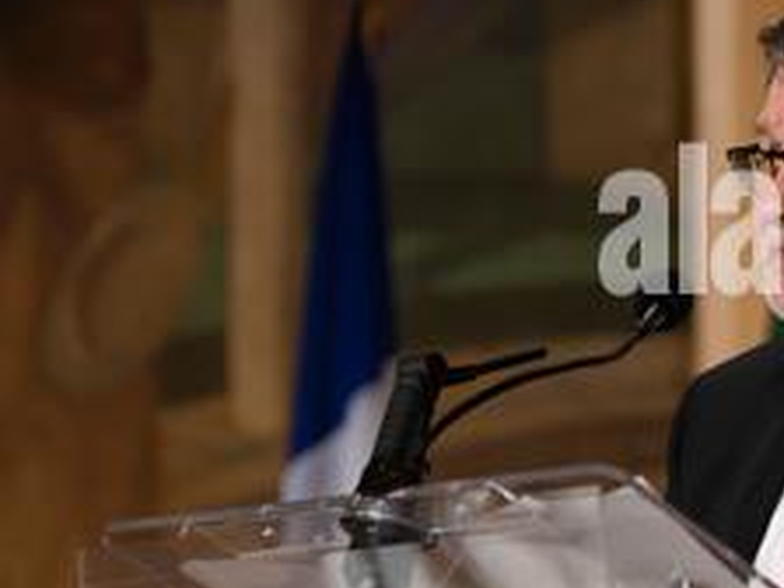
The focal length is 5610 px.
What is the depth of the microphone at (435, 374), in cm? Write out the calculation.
Edge pixels: (354, 486), (677, 287)
Actual span parallel to the image plane ≈ 37.5 cm
Span in the image = sqrt((677 - 354)^2 + (486 - 287)^2) = 379 px
Depth = focal length * actual span / span in the image = 5610 * 37.5 / 379 = 555.1 cm
